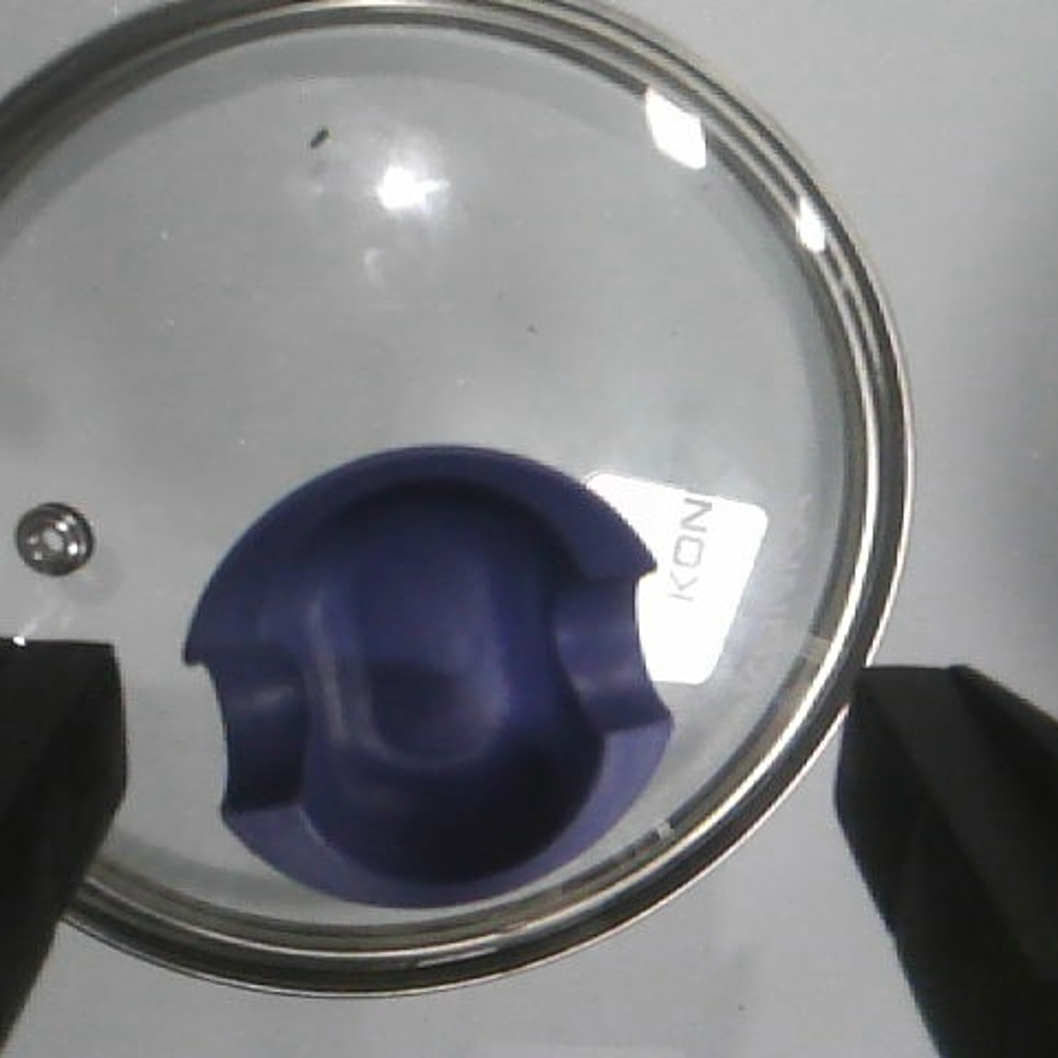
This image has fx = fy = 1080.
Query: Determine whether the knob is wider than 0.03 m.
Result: yes
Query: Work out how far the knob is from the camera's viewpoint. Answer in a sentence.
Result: The camera is 0.134 m from the knob.
